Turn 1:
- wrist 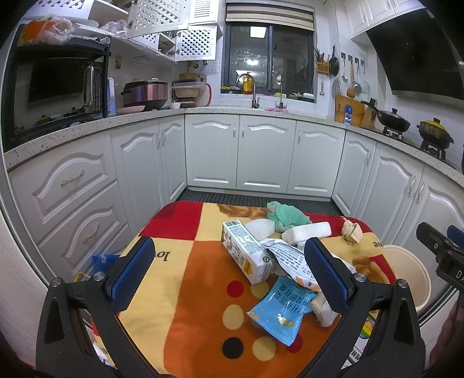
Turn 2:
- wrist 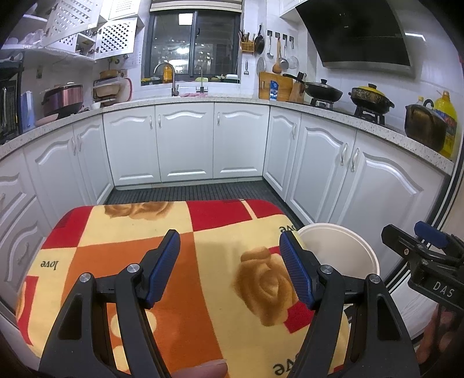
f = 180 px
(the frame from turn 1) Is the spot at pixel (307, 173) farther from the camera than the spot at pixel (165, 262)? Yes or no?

yes

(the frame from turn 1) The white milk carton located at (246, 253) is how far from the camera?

Approximately 26cm.

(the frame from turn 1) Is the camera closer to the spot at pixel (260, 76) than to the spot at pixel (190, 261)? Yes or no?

no

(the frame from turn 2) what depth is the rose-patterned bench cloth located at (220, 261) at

28cm, roughly.

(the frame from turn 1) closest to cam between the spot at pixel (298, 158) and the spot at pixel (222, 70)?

the spot at pixel (298, 158)

